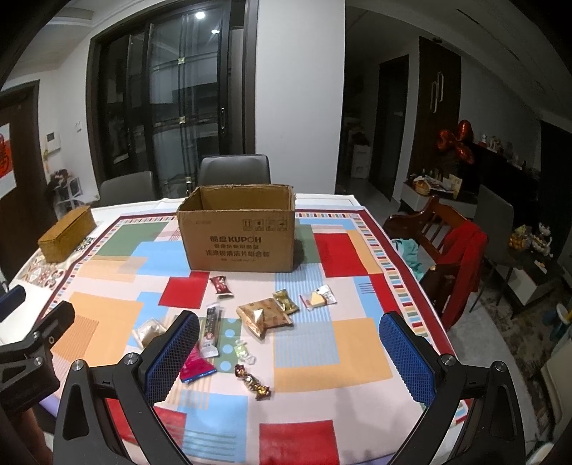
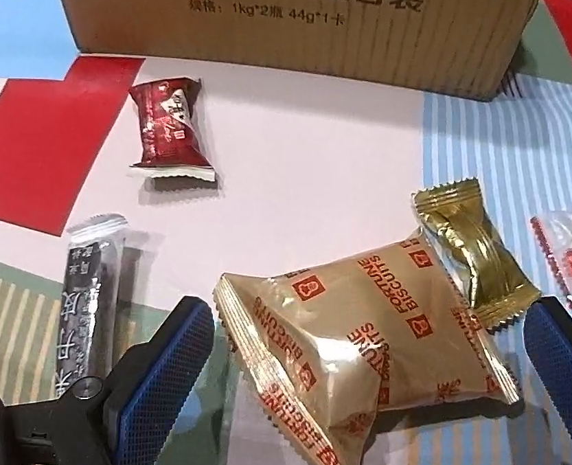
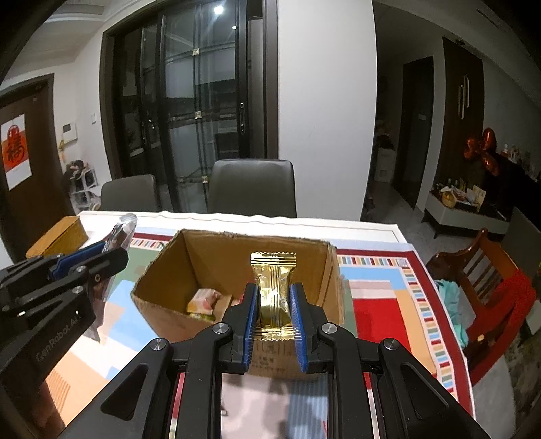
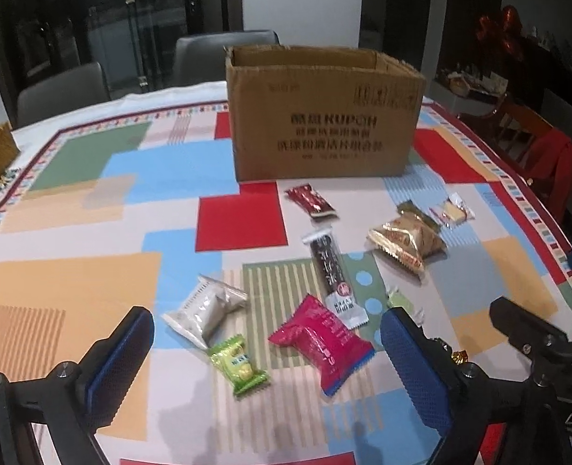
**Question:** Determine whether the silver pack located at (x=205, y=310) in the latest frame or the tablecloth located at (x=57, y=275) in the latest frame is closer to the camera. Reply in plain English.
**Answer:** Looks like the silver pack.

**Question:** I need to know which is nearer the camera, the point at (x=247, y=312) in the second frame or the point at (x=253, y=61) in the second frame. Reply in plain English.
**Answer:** It looks like the point at (x=247, y=312) in the second frame is nearer.

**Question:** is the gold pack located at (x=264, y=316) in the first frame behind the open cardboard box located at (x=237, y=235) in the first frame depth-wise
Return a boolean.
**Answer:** False

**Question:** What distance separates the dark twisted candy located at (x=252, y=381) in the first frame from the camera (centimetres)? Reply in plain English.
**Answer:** About 26.1 cm.

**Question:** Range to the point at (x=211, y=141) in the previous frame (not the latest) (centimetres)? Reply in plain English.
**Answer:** 135.4 cm, roughly.

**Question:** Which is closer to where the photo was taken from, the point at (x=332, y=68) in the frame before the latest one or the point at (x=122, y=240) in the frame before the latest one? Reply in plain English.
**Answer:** It's the point at (x=122, y=240) in the frame before the latest one.

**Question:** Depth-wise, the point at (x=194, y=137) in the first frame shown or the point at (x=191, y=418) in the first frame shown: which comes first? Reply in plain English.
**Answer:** Looks like the point at (x=191, y=418) in the first frame shown.

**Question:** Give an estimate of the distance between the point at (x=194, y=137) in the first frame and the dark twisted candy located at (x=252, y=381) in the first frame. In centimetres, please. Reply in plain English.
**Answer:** Just about 169.4 cm.

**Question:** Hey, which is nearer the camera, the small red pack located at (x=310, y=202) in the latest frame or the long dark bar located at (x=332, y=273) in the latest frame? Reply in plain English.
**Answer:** The closer one is the long dark bar.

